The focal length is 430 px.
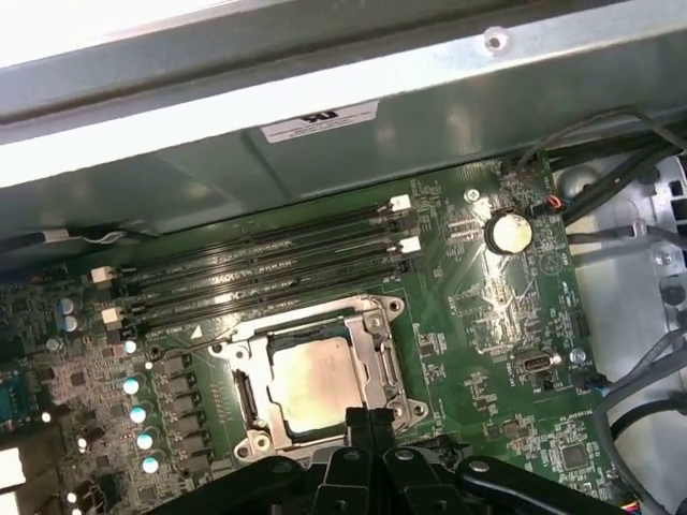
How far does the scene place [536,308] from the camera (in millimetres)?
222

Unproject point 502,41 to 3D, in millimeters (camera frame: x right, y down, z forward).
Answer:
(27, -37, 71)

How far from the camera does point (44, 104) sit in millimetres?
69

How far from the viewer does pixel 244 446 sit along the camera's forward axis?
21.9 cm

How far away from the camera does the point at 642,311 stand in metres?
0.236

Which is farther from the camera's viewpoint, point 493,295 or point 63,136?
point 493,295

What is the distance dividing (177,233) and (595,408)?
227 mm

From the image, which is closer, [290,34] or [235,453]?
[290,34]

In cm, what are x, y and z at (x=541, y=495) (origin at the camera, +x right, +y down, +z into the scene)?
(4.6, 5.3, 9.6)

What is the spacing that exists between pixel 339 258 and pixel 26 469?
176 mm

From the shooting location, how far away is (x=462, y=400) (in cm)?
22.2

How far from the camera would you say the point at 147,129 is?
0.071m

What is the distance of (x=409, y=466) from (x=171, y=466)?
164 mm

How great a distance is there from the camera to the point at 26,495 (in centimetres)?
19.8

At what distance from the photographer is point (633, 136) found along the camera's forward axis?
0.233 metres

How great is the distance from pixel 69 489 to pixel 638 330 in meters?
0.318

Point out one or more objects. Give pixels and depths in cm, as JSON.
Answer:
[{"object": "pale silvery square cpu", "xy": [311, 384], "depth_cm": 21.2}]
